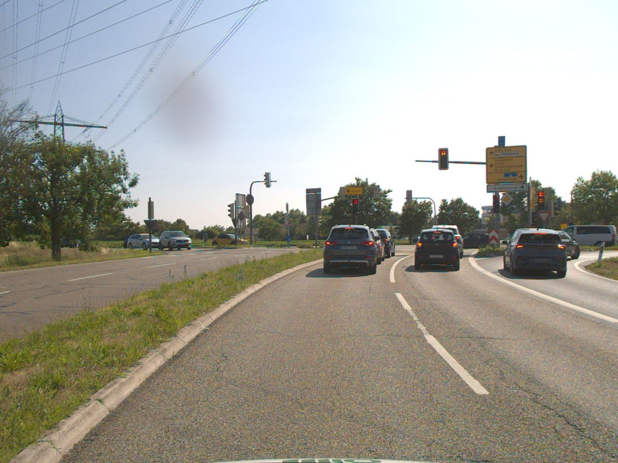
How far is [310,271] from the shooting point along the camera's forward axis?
21680 millimetres

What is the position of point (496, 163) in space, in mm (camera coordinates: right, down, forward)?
(11992, -4181, 40069)

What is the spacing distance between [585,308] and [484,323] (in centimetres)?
322

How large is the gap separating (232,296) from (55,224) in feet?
67.8

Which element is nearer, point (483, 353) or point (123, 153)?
point (483, 353)

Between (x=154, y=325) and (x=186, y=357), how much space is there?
109 cm

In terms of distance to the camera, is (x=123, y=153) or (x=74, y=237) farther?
(x=123, y=153)

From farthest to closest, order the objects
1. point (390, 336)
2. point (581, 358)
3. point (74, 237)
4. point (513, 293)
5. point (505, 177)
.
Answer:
point (505, 177) → point (74, 237) → point (513, 293) → point (390, 336) → point (581, 358)

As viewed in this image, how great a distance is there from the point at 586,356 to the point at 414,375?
7.93 ft

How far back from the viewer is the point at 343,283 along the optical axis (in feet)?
55.1

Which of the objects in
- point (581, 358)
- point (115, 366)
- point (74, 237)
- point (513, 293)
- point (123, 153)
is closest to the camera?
point (115, 366)

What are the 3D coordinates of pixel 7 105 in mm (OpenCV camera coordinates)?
(-10620, -4234, 21811)

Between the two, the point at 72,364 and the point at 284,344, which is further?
the point at 284,344

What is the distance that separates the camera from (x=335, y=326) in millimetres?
9545

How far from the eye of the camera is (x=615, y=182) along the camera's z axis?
251 feet

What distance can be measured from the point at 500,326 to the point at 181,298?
18.1 feet

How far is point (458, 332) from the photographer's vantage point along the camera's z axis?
9.10 m

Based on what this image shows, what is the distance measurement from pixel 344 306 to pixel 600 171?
76163 mm

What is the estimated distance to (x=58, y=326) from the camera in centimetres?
798

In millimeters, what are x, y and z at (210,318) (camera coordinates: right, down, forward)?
(-1571, 1325, 9944)

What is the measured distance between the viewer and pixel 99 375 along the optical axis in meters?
5.61

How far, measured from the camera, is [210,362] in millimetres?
7073

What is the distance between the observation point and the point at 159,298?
11.3 metres
